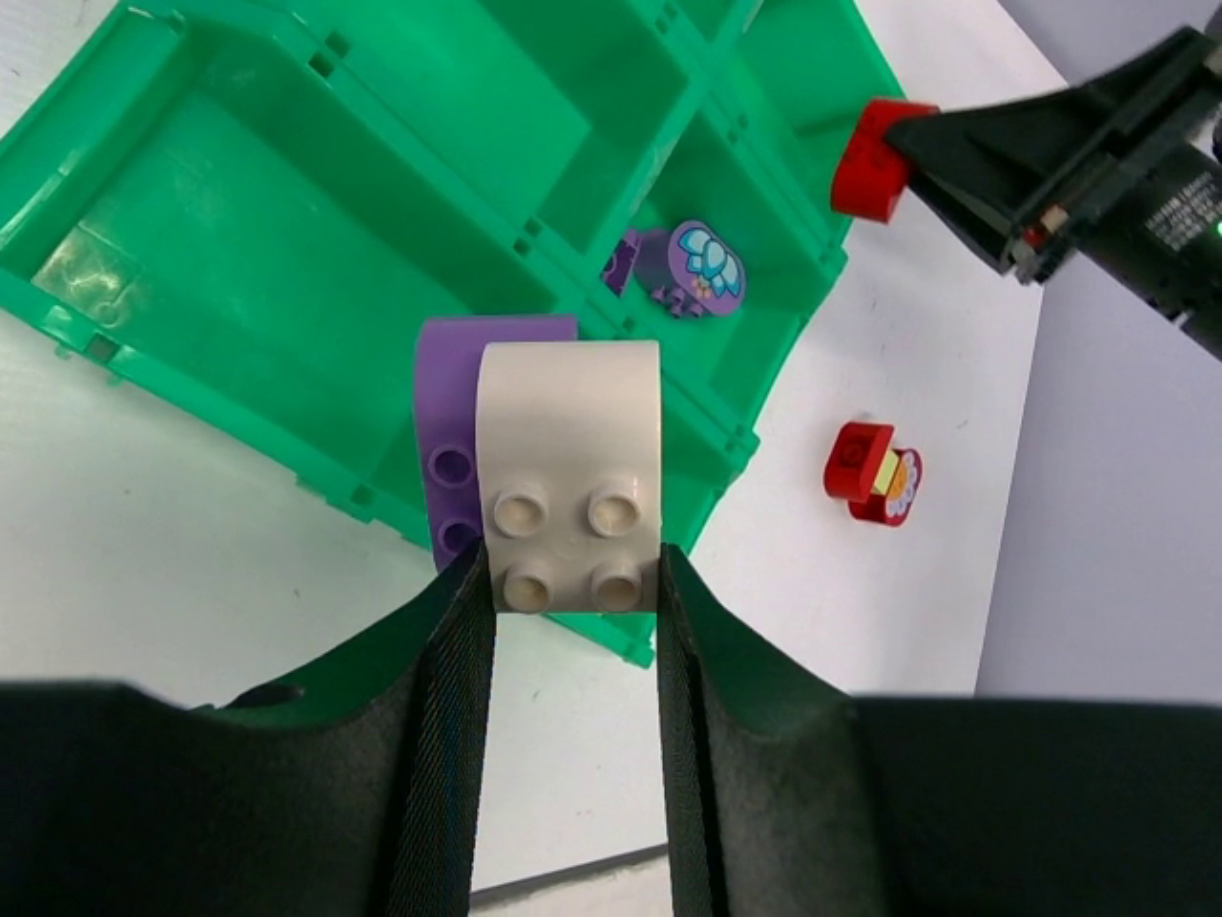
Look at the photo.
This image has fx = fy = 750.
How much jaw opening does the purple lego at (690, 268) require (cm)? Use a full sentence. The real width of the purple lego at (690, 268) is roughly 6.4 centimeters.
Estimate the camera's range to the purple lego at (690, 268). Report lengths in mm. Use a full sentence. The distance between the lens and the purple lego at (690, 268) is 405 millimeters.
